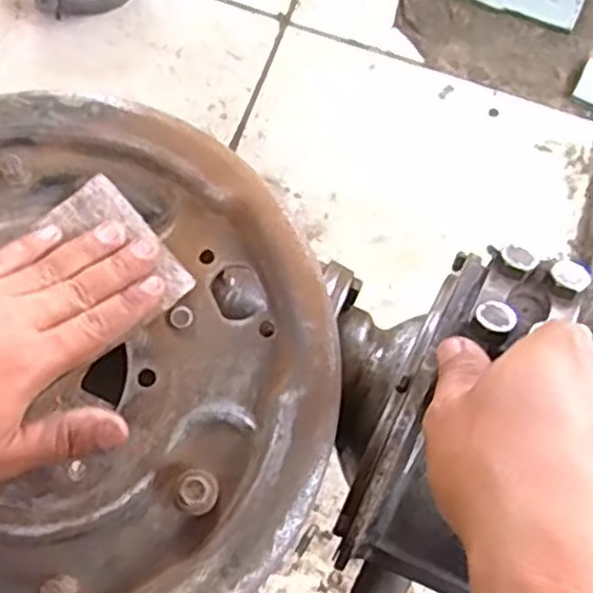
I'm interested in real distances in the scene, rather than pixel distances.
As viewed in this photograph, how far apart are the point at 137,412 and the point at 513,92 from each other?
0.680 meters

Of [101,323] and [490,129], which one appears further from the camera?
[490,129]

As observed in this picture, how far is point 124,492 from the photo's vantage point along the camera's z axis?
35.4 cm

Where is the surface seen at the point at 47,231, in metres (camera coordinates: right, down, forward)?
(-0.131, -0.034, 0.377)

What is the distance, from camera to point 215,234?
0.393m

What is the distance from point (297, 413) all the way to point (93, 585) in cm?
13.0

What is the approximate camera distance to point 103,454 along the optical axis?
0.354 m

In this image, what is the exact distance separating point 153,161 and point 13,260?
9.1 cm

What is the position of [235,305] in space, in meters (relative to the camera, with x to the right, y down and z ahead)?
(-0.035, 0.006, 0.415)

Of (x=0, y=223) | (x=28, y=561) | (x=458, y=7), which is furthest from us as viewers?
(x=458, y=7)

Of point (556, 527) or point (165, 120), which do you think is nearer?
point (556, 527)

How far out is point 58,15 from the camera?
0.832m

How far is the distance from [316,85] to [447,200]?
20.2 cm

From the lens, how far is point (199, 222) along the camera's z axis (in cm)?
39.4

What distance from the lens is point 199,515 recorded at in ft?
1.162

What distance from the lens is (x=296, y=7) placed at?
887 mm

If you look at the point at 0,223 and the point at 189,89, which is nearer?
the point at 0,223

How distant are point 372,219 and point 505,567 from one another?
0.631 meters

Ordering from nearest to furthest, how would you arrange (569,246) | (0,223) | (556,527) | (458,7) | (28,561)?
(556,527)
(28,561)
(0,223)
(569,246)
(458,7)

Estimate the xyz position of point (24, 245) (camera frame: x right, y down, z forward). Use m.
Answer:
(-0.140, -0.026, 0.369)

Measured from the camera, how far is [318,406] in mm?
361

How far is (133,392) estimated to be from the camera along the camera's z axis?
0.367 meters

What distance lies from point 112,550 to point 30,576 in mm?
42
